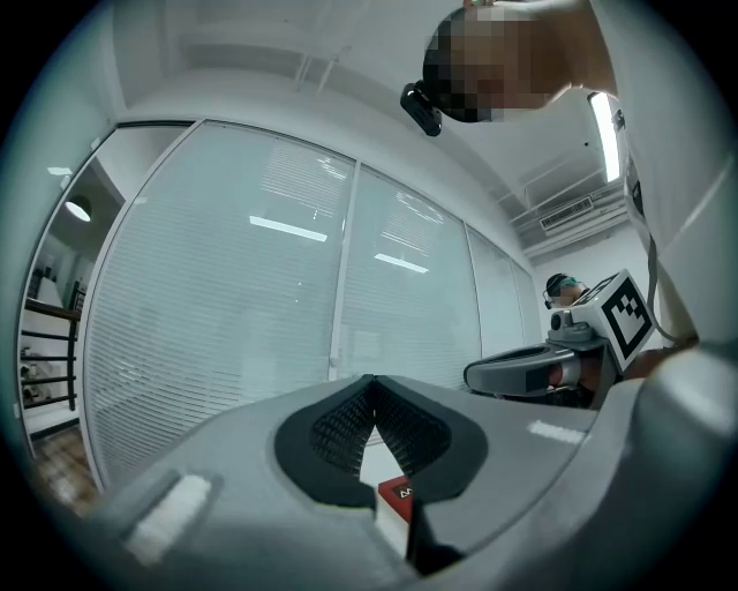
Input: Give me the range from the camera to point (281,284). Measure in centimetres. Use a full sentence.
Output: Point (281,284) lies at roughly 63.8 centimetres from the camera.
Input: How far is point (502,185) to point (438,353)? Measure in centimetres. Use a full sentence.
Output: The distance of point (502,185) from point (438,353) is about 264.7 centimetres.
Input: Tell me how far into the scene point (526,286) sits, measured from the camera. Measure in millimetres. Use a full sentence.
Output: Point (526,286) appears at a camera distance of 2013 millimetres.
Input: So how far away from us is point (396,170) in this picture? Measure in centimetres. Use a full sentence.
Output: In this image, the depth of point (396,170) is roughly 116.4 centimetres.
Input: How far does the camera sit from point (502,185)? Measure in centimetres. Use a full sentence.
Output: From where the picture was taken, point (502,185) is about 193.0 centimetres away.
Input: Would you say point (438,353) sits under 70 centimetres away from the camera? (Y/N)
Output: N
